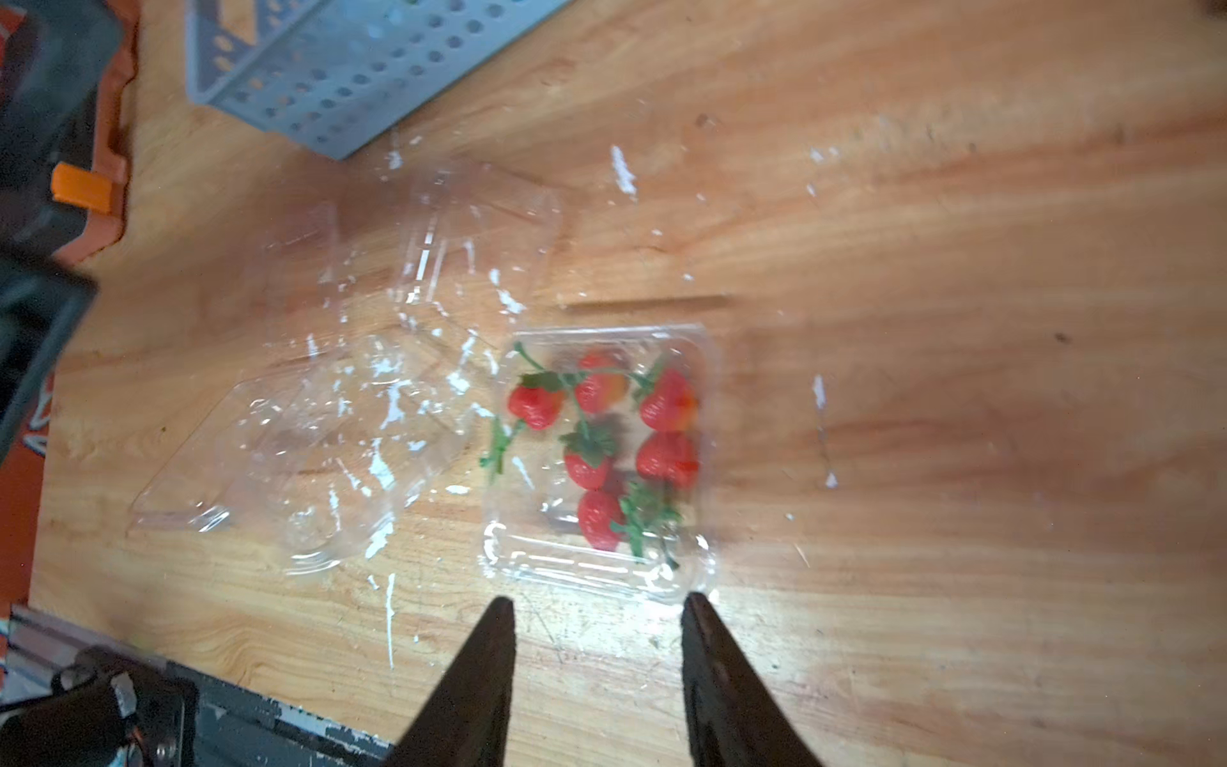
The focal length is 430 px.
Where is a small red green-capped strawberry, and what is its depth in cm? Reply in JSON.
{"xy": [590, 445], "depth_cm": 21.1}
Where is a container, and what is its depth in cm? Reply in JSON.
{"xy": [551, 536], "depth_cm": 21.6}
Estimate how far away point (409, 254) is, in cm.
27.1
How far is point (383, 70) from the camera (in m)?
0.252
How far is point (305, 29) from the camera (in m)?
0.221
